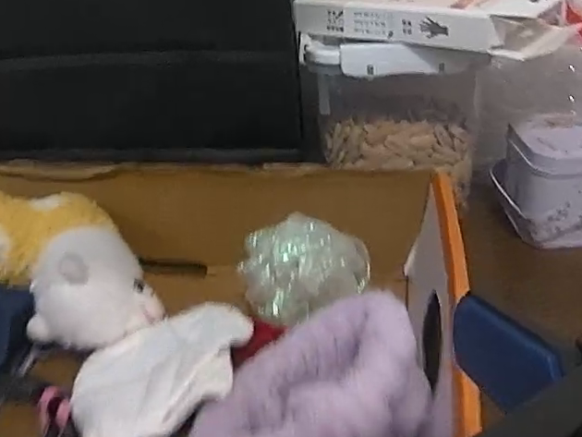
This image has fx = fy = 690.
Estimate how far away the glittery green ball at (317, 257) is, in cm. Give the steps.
True span ≈ 6.2 cm
Endpoints: (244, 291), (359, 238)
Span in pixels = √((359 − 244)² + (291 − 238)²) = 127 px
Distance = focal length × true span ÷ span in pixels = 690 × 6.2 ÷ 127 = 33.7 cm
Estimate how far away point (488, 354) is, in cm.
11.3
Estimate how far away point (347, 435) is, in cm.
19.9
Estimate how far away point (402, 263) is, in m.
0.38
